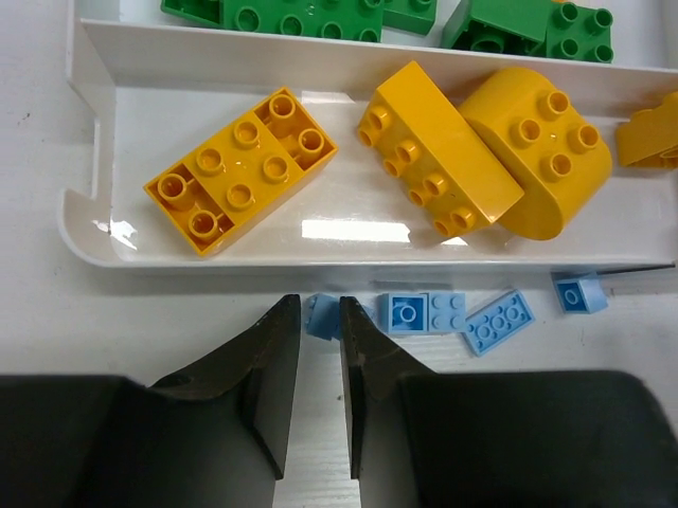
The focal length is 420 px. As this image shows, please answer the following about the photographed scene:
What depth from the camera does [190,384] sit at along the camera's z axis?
0.234 ft

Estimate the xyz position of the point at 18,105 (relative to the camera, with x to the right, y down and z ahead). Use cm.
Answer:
(-12.2, -5.8, 15.5)

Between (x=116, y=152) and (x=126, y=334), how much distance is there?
6.9cm

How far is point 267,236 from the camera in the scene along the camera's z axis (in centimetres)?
16.3

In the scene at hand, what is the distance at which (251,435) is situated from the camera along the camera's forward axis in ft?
0.225

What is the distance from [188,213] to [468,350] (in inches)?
4.93

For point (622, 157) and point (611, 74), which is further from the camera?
point (622, 157)

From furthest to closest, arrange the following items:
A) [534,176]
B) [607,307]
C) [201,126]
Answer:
[607,307]
[201,126]
[534,176]

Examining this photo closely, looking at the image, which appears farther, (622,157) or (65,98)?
(622,157)

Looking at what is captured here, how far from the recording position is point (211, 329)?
0.519 ft

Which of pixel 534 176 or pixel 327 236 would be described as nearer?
pixel 534 176

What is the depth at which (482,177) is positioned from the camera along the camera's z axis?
146 millimetres

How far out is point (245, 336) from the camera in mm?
103

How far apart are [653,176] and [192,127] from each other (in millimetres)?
213

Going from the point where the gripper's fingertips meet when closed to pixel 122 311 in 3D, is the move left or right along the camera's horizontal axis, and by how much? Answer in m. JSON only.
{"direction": "left", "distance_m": 0.076}

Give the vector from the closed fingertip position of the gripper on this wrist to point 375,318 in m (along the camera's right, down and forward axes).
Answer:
(0.020, 0.007, 0.020)

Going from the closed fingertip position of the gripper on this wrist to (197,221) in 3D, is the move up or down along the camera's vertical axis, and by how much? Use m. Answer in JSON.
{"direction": "up", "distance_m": 0.029}

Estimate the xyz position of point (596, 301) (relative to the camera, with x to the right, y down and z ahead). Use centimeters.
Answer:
(10.8, 1.7, 17.4)

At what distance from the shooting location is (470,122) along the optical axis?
0.147m

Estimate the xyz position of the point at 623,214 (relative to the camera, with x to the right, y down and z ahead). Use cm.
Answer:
(13.3, -2.2, 19.3)

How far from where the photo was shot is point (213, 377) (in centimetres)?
7.7

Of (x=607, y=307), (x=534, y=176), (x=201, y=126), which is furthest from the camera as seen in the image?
(x=607, y=307)

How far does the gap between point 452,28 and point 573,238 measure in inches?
4.18

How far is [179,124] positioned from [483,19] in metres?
0.123

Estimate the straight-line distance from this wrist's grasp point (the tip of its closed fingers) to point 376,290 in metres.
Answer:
0.030

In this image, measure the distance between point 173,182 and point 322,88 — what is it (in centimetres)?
7.2

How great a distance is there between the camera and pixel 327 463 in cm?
16.0
